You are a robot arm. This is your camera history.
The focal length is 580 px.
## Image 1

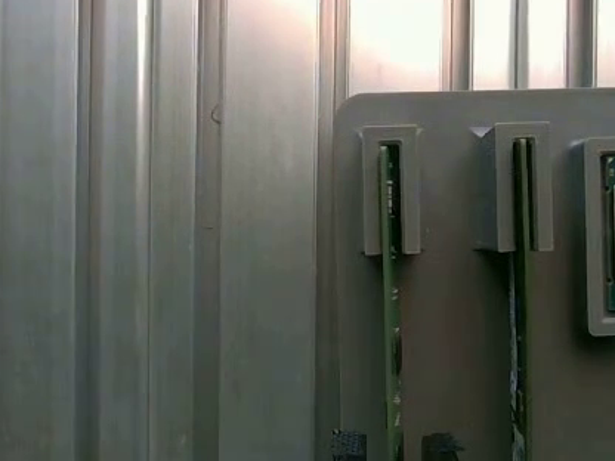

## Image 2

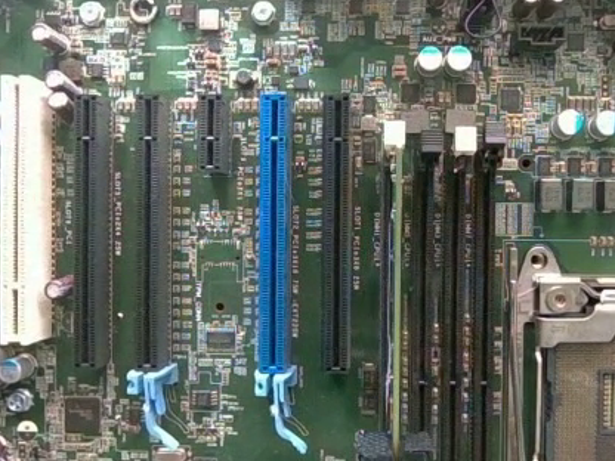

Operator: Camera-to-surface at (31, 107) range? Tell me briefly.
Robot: Roughly 0.198 meters.
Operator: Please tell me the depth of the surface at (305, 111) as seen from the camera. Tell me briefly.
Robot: Roughly 0.200 meters.
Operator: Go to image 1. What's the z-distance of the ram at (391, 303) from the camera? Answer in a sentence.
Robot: It's about 0.159 meters away.
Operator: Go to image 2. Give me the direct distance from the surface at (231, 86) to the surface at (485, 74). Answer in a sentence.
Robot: It comes to 0.087 meters.
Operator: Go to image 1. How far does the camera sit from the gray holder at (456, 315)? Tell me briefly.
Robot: Around 0.177 meters.
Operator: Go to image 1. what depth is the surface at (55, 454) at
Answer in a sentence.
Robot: I'd say 0.197 meters.
